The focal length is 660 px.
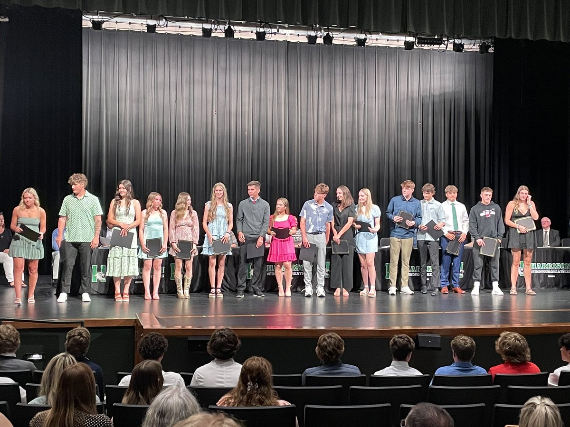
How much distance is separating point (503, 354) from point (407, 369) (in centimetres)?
66

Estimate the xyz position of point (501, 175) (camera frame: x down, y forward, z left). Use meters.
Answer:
(-0.74, 12.64, -4.17)

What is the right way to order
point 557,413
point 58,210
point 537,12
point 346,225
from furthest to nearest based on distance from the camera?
point 58,210 → point 346,225 → point 537,12 → point 557,413

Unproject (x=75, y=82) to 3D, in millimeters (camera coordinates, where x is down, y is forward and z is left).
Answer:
(-2199, 11039, 3524)

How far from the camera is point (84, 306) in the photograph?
7949 mm

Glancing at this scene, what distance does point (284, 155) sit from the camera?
1232cm

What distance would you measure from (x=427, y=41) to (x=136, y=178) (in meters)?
5.66

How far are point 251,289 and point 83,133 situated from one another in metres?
3.97

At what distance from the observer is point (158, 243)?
8773mm

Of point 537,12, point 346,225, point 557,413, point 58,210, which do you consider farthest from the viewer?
point 58,210

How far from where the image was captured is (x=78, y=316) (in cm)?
708

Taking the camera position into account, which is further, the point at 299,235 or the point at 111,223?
the point at 299,235

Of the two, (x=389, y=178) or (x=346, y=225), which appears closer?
(x=346, y=225)

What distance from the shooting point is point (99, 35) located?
443 inches

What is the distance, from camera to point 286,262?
9.27 meters

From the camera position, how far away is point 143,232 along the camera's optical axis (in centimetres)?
878

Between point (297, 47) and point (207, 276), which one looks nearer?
point (207, 276)

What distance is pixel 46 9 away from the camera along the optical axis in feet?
35.2

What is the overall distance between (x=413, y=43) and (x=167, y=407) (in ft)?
33.5

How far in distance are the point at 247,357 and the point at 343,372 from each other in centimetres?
188

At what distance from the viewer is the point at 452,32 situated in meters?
7.78

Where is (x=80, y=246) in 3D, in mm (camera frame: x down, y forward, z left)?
(413, 8227, 2560)

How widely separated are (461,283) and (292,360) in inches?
219
